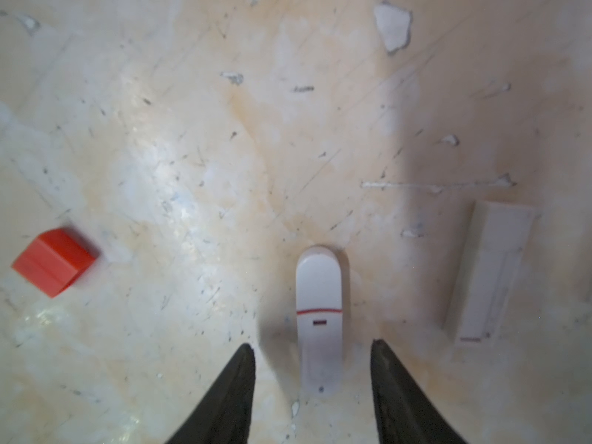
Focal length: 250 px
depth to the loose red cap at (55,261) (centimeters): 9.0
distance camera to the table at (195,154) (centimeters): 8.6
distance from the loose red cap at (55,261) to the spot at (320,36) (centimeters): 11.2
sensor-to-spot at (432,367) distance (centimeters): 11.3
the white usb drive at (319,284) depth from viewpoint (centimeters): 9.5
